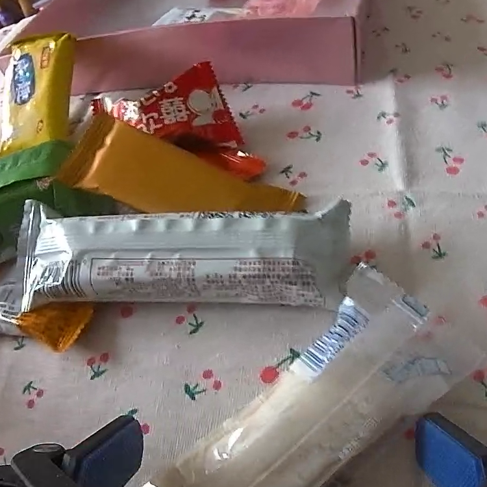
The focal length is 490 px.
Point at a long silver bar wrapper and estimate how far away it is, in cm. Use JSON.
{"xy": [182, 262], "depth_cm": 17.2}
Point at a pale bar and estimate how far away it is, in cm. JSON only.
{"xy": [310, 421], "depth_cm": 12.8}
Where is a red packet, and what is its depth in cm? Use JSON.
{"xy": [175, 110], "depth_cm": 22.0}
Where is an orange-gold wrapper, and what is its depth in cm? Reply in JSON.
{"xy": [162, 176], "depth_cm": 20.1}
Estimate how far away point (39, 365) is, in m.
0.192
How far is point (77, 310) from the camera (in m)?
0.194
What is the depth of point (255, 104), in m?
0.256
